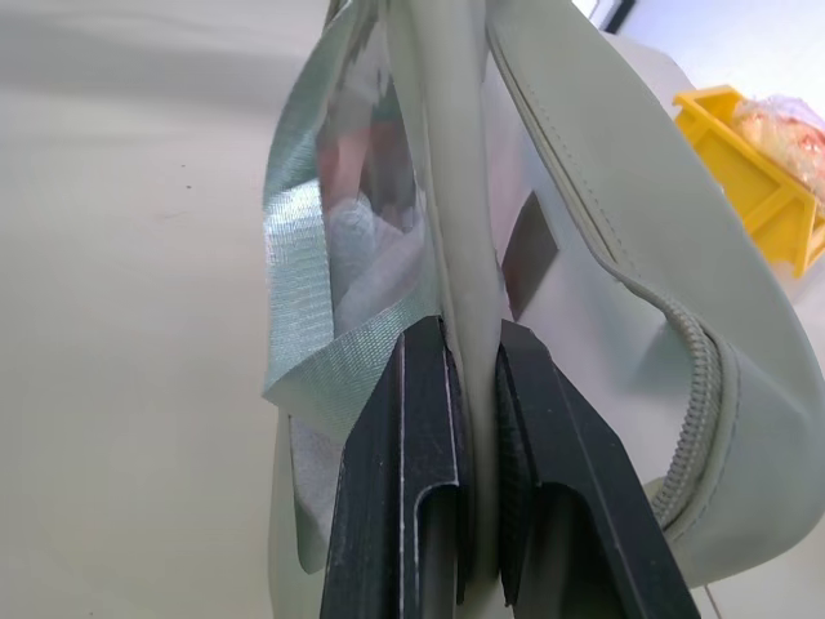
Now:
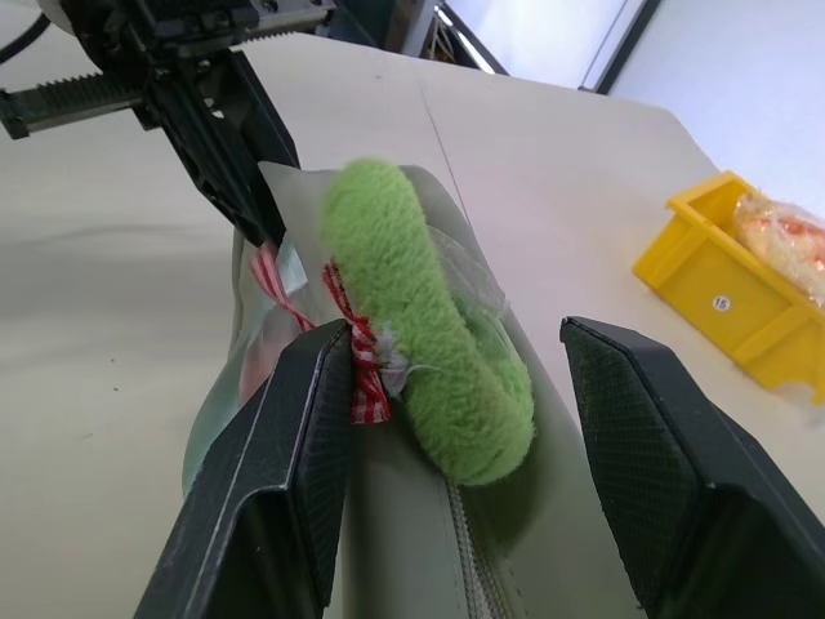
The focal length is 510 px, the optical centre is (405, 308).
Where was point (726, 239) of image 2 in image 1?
[725, 129]
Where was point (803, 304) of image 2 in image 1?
[790, 184]
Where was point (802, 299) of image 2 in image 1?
[789, 180]
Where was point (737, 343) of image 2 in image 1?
hidden
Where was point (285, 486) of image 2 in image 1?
on the gripper
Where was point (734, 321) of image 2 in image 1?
hidden
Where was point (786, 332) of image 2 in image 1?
[773, 213]
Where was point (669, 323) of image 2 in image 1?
hidden
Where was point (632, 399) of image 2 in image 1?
on the gripper
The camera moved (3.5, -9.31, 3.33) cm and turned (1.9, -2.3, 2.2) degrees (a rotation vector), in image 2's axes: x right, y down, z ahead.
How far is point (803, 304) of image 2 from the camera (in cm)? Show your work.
Same point in image 1: (790, 184)
Lens distortion: small
Corrected for the turn = (790, 184) rotated by (-1.9, 2.3, -2.2) degrees = (815, 183)
Shift in y = 183 - 304 = -121 px
Pixels from centre = 183 - 308 = -125 px
Depth = (focal length · move down - pixels from centre · move ahead) / shift = (510 · (-9.31) - (-125) · 3.33) / (-121) = (-4748.1 - (-416.25)) / (-121) = -4331.85 / (-121) = 35.8 cm
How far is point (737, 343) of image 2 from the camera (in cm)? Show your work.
Same point in image 1: hidden, so can't triangulate
Depth by eye ≈ 39.7 cm
